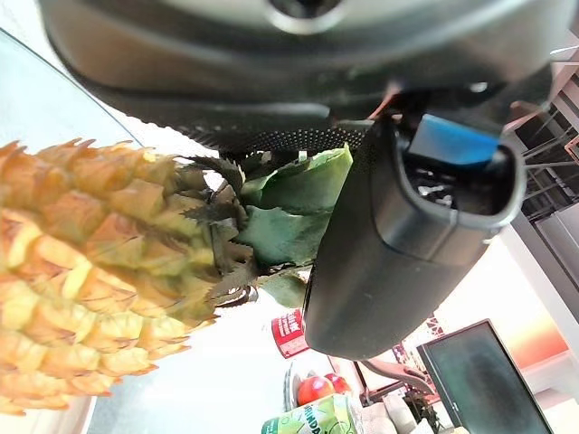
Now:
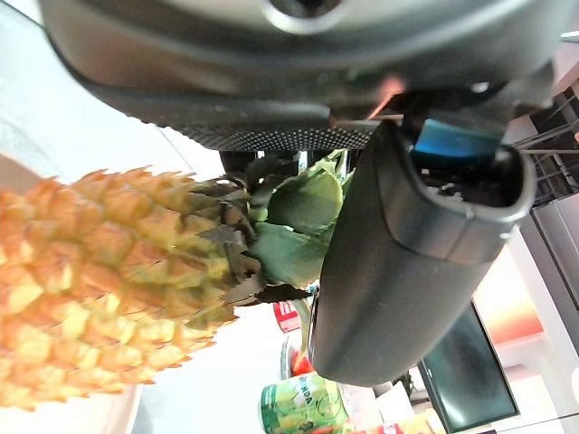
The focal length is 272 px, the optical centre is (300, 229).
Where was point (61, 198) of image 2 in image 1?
moved
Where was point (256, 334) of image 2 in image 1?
[253, 359]
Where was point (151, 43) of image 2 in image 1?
on the gripper
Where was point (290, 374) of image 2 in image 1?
[295, 405]
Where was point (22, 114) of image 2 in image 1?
out of view
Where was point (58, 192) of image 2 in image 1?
moved
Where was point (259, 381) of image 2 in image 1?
[258, 414]
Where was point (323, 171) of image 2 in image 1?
moved
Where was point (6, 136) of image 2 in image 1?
out of view
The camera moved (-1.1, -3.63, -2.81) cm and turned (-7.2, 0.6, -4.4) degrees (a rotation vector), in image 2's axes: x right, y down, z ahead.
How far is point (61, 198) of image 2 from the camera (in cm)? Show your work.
Match in image 1: it moved, so can't triangulate
Estimated depth ~ 9.2 cm
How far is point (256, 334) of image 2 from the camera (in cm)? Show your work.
Match in image 1: (253, 359)
Lens distortion: small
Corrected for the turn = (253, 359) rotated by (7.2, -0.6, 4.4) degrees = (244, 316)
Shift in y = 316 - 334 = -18 px
Pixels from centre = 316 - 229 = 87 px
Depth = (focal length * move down - pixels from centre * move ahead) / shift = (272 * (-3.63) - 87 * (-2.81)) / (-18) = (-987.36 - (-244.47)) / (-18) = -742.89 / (-18) = 41.3 cm
